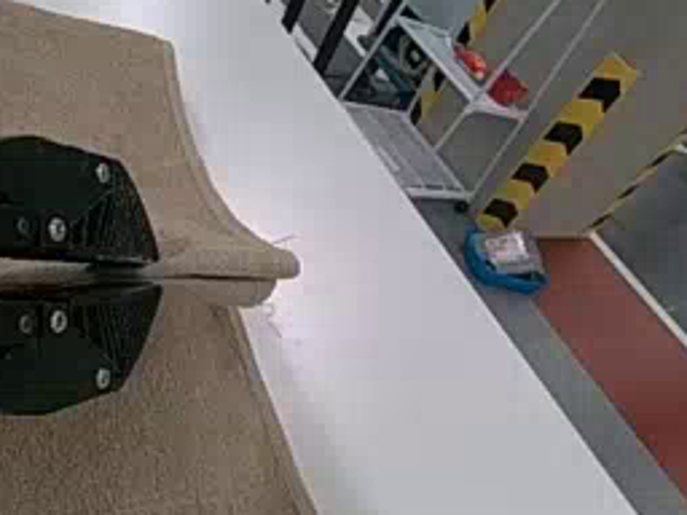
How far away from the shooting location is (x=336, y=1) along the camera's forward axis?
3.527 metres

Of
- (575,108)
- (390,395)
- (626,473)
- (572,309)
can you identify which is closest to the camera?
(390,395)

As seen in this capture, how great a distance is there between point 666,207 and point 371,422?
423.7cm

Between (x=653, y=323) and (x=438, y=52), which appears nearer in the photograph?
(x=438, y=52)

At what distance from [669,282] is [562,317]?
117.3 cm

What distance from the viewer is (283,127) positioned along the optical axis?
531mm

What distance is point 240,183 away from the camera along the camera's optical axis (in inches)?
17.41

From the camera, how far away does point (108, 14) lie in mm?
526

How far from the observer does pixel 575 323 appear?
222.5 cm

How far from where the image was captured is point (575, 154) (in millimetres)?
2192

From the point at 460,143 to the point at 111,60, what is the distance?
2116mm

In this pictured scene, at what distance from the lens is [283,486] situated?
0.270 meters

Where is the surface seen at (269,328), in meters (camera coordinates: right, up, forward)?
(-0.044, -0.043, 0.353)

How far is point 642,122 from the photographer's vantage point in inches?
87.41

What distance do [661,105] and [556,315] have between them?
0.884m

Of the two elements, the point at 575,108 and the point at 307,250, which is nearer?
the point at 307,250

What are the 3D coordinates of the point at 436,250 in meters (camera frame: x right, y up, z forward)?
(0.080, 0.005, 0.503)

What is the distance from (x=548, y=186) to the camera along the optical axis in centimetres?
228.2

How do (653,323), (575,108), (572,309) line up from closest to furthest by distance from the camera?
(575,108) → (572,309) → (653,323)

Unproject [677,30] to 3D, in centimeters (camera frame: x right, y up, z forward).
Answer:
(107.8, 73.2, 186.2)

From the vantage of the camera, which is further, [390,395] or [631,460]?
[631,460]

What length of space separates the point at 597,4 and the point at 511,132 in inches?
19.85

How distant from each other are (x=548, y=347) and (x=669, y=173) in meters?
3.374
